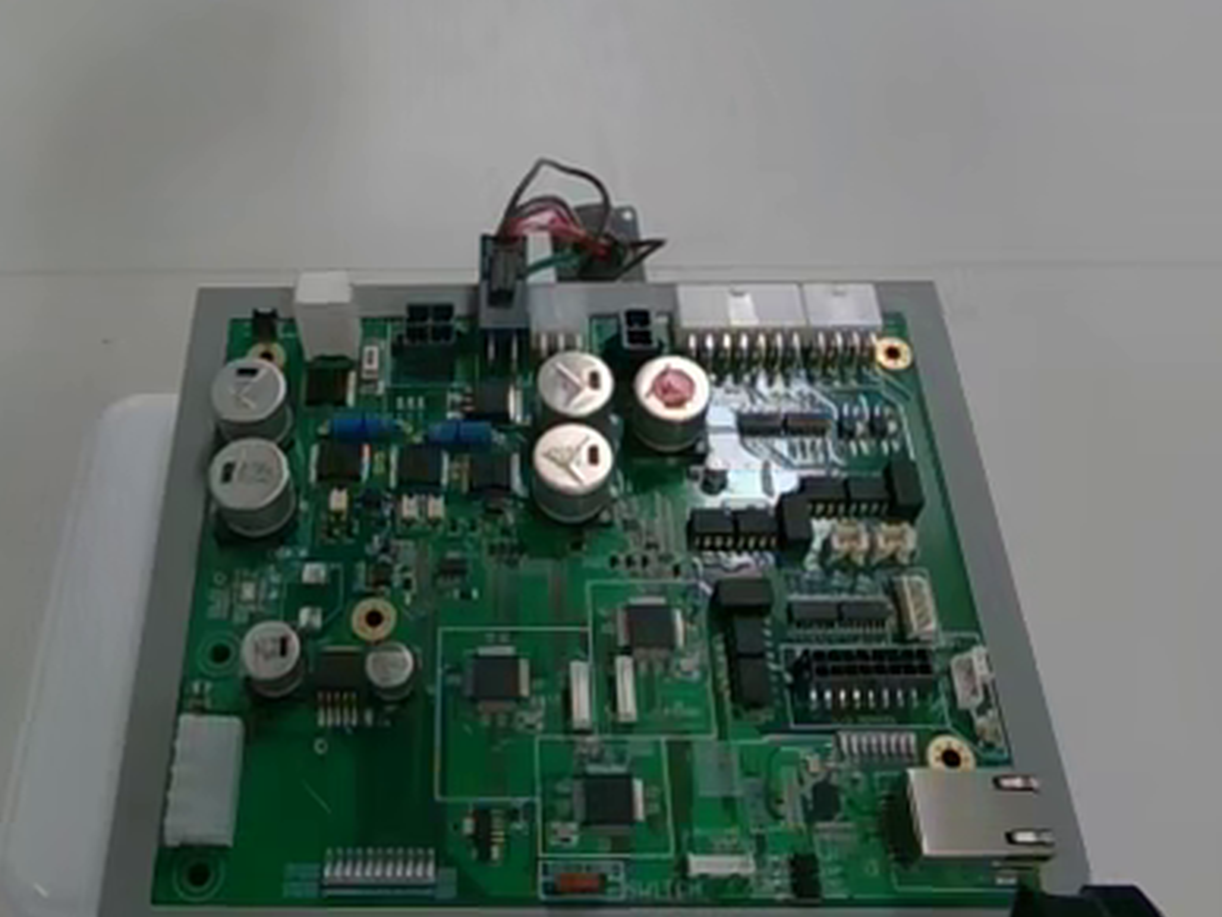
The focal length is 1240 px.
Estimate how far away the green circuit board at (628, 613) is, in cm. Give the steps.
Real size ≈ 17.0 cm
Opposite edges: (192, 616), (973, 612)
Apparent size = √((973 − 192)² + (616 − 612)²) = 781 px
Distance = focal length × real size ÷ apparent size = 1240 × 17.0 ÷ 781 = 27.0 cm
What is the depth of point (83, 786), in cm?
28.3
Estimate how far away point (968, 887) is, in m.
0.236
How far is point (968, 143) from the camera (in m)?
0.544
